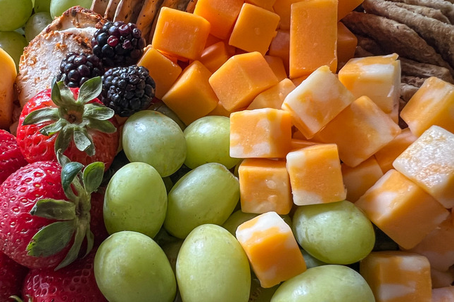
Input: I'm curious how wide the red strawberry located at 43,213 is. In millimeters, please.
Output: 31
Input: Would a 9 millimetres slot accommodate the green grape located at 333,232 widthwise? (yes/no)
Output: No.
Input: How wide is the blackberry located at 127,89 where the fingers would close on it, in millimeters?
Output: 20
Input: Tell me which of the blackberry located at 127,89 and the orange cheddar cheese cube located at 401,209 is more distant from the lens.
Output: blackberry
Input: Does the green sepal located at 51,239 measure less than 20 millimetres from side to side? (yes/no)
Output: Yes.
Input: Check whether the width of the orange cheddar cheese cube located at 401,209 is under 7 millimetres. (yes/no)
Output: No.
